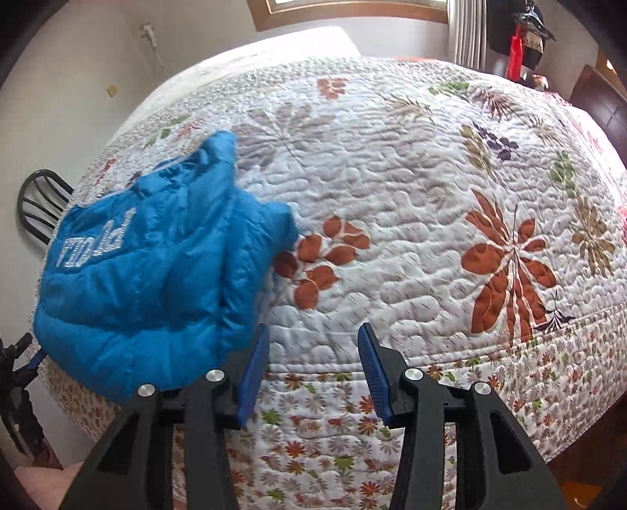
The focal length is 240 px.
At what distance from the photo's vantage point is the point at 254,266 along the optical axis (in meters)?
0.155

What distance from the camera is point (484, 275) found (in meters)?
0.158

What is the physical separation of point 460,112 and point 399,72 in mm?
170

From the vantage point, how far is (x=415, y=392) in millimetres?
66

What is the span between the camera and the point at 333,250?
0.625ft

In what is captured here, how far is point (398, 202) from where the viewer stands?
0.199 metres

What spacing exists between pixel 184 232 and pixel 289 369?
126 millimetres

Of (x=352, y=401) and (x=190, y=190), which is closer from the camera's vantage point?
(x=352, y=401)

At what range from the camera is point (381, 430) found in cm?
12.9

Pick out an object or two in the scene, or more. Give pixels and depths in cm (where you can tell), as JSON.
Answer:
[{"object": "black chair", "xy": [39, 204]}, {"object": "white floral quilt", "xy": [392, 177], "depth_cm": 21.2}, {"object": "jacket", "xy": [157, 275], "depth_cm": 14.4}]

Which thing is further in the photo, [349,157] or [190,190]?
[349,157]

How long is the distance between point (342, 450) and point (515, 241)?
264 mm

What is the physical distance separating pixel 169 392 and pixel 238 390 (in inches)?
1.06

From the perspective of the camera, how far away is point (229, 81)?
439 millimetres

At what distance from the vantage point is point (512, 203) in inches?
8.32

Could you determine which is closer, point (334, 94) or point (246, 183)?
point (246, 183)

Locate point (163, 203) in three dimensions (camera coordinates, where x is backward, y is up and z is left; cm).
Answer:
(-17.7, 5.6, 13.2)

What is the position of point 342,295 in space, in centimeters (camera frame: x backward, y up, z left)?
(-17.2, -2.0, -2.1)
